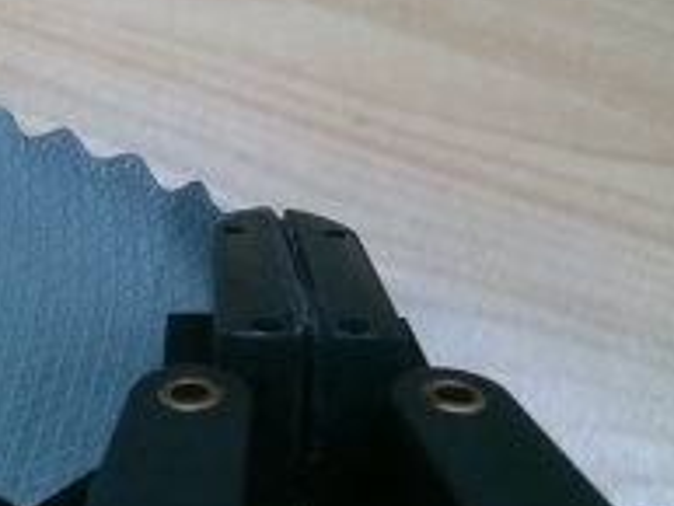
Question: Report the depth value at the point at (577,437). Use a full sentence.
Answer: From the look of it, the point at (577,437) is 13.2 centimetres from the camera.

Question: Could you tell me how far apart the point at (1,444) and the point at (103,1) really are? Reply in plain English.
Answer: Straight-line distance, the point at (1,444) to the point at (103,1): 10.7 centimetres.

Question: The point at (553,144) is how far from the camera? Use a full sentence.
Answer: From the viewpoint of this photo, the point at (553,144) is 16.0 centimetres away.

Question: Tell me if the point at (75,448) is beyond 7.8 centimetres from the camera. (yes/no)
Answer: Yes

